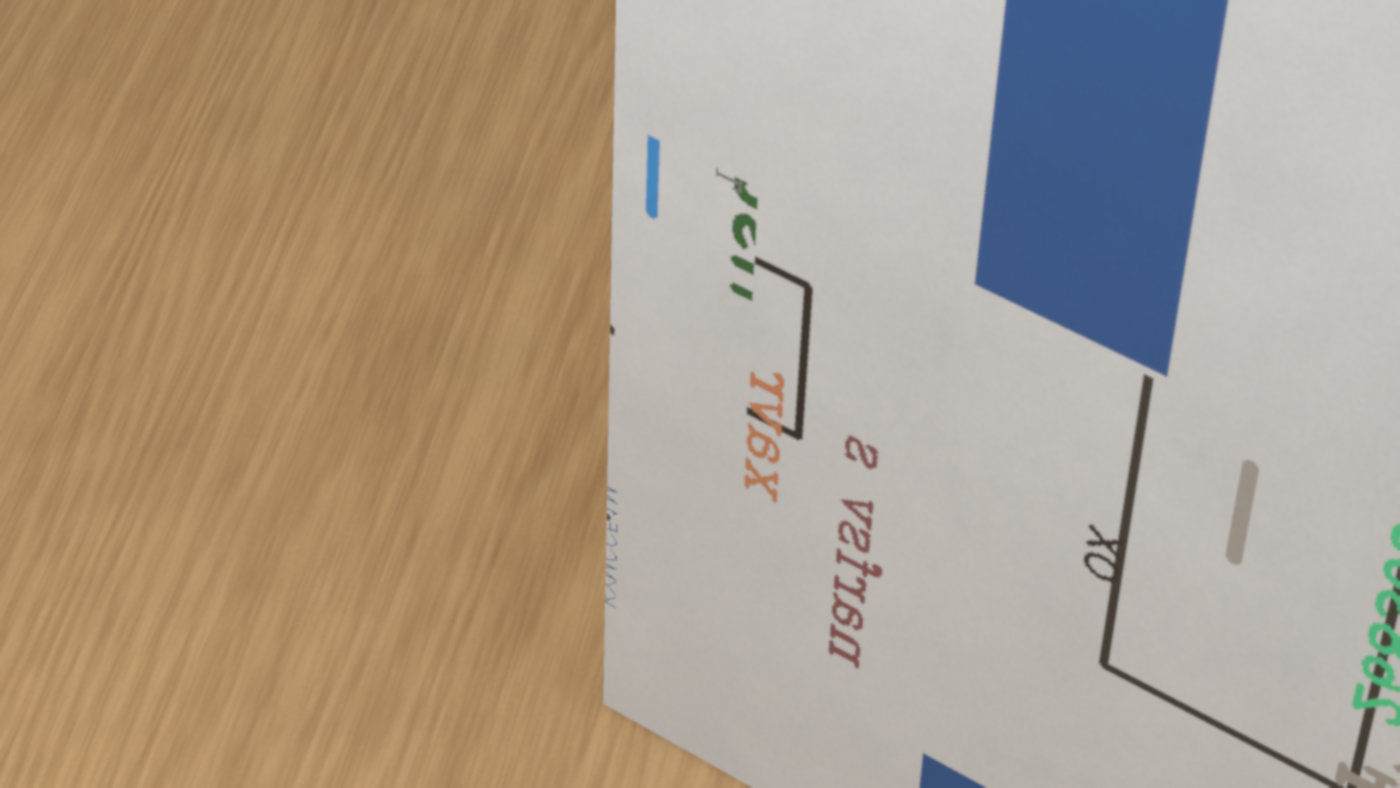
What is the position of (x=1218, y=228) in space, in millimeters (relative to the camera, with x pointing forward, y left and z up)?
(450, -64, 20)

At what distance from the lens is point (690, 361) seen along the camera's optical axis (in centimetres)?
52.7

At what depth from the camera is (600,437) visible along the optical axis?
63.7 centimetres

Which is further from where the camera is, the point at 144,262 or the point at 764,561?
the point at 144,262

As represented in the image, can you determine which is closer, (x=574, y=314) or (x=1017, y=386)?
(x=1017, y=386)

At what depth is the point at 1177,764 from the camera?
51.3 centimetres

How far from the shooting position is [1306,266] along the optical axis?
1.460 feet

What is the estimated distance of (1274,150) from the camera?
0.44m

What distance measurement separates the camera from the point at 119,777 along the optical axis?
0.58m

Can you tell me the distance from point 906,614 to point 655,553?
0.05 m

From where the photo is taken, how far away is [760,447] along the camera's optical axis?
0.53 metres

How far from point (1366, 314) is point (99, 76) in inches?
13.03

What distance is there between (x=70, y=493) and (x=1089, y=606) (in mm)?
200

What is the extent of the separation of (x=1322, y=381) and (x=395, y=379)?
23.2 centimetres

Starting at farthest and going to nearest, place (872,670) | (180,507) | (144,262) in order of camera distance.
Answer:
(144,262)
(180,507)
(872,670)

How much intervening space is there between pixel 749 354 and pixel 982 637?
5.3 centimetres

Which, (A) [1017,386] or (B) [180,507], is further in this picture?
(B) [180,507]

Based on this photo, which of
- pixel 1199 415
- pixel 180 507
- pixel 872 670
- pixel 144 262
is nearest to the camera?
pixel 1199 415

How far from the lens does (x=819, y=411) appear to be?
0.52 metres

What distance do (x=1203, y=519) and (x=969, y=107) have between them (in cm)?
6.4

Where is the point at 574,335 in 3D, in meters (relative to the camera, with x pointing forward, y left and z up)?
(0.656, 0.022, 0.010)

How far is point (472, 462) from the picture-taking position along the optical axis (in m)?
0.63

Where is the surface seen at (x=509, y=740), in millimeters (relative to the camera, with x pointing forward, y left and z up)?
(586, 30, -55)
